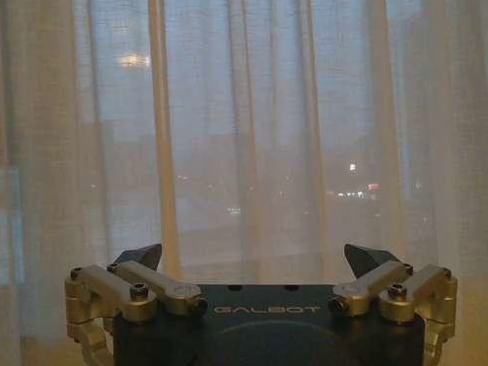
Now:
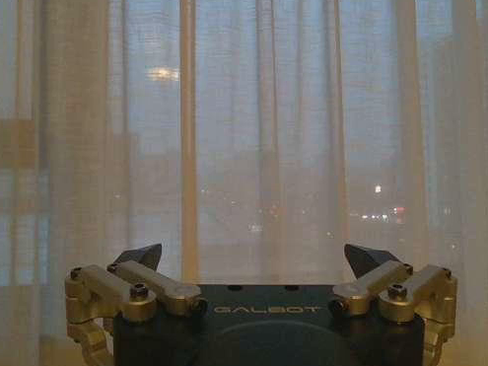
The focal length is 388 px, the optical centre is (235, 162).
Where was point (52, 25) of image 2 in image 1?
[13, 14]
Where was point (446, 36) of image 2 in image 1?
[414, 16]
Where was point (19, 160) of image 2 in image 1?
out of view
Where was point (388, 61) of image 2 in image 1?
[360, 43]
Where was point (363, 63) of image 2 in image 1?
[335, 46]
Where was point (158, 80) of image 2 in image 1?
[128, 69]
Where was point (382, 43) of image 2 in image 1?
[352, 25]
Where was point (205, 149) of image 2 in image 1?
[180, 138]
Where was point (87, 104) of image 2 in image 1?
[55, 96]
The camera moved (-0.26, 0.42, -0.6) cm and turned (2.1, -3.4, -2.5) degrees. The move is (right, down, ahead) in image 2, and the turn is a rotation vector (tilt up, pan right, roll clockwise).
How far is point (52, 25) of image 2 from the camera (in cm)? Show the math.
In image 1: (13, 14)
Lens distortion: small
With the camera's turn undone = (13, 14) rotated by (-2.1, 3.4, 2.5) degrees = (51, 26)
Parallax in x = 51 - 52 = -1 px, too small to triangulate
Estimated depth: about 131.7 cm
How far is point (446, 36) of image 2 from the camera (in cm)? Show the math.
In image 1: (414, 16)
Lens distortion: small
With the camera's turn undone = (414, 16) rotated by (-2.1, 3.4, 2.5) degrees = (446, 36)
Parallax in x = 446 - 446 = 0 px, too small to triangulate
Estimated depth: about 141.1 cm
